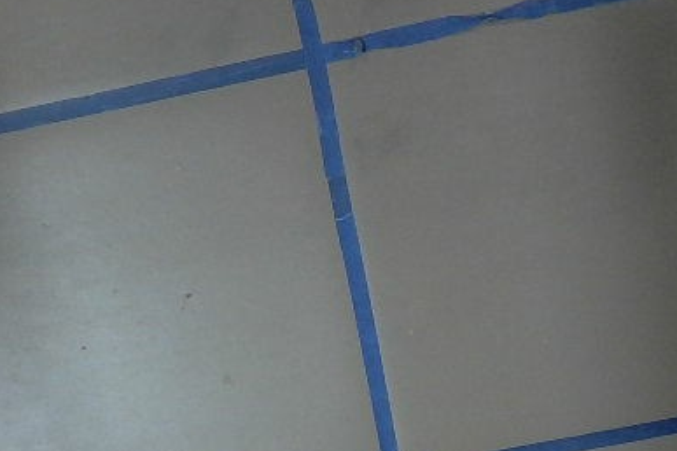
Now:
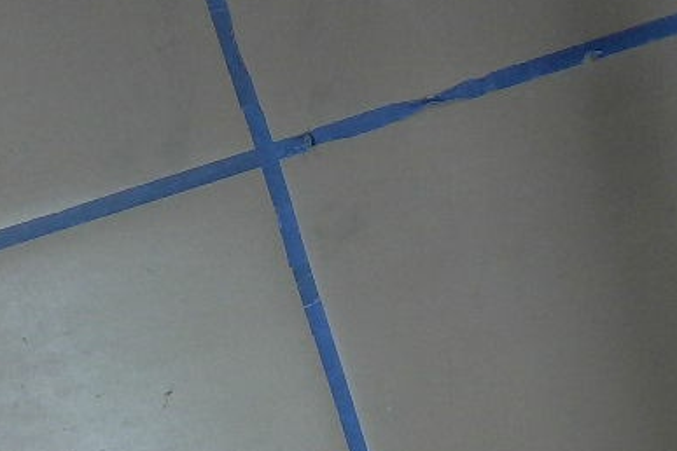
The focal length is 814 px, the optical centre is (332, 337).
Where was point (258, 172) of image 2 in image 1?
[302, 74]
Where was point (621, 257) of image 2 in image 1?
[662, 201]
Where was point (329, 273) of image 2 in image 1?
[365, 187]
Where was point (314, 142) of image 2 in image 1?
[364, 48]
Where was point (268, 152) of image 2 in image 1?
[316, 54]
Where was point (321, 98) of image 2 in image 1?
[376, 3]
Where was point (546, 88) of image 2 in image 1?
[608, 16]
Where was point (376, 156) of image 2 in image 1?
[427, 70]
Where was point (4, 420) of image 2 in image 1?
[16, 307]
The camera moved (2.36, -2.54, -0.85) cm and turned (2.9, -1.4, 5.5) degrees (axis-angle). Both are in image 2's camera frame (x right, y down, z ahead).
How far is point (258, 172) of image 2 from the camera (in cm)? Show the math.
Same point in image 1: (302, 74)
Lens distortion: small
Without the rotation = (302, 74) rotated by (-2.9, 1.4, -5.5) degrees = (299, 122)
Shift in y = 122 - 172 = -50 px
Pixels from centre = 122 - 337 = -215 px
Depth = (focal length * move down - pixels from centre * move ahead) / shift = (814 * (-2.54) - (-215) * (-0.85)) / (-50) = (-2067.56 - 182.75) / (-50) = -2250.31 / (-50) = 45.0 cm
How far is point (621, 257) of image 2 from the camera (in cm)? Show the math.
Same point in image 1: (662, 201)
Lens distortion: small
Without the rotation = (662, 201) rotated by (-2.9, 1.4, -5.5) degrees = (670, 210)
Shift in x = 670 - 621 = 49 px
Pixels from centre = 670 - 332 = 338 px
Depth = (focal length * move right - pixels from centre * move ahead) / shift = (814 * 2.36 - 338 * (-0.85)) / 49 = (1921.04 - (-287.3)) / 49 = 2208.34 / 49 = 45.1 cm
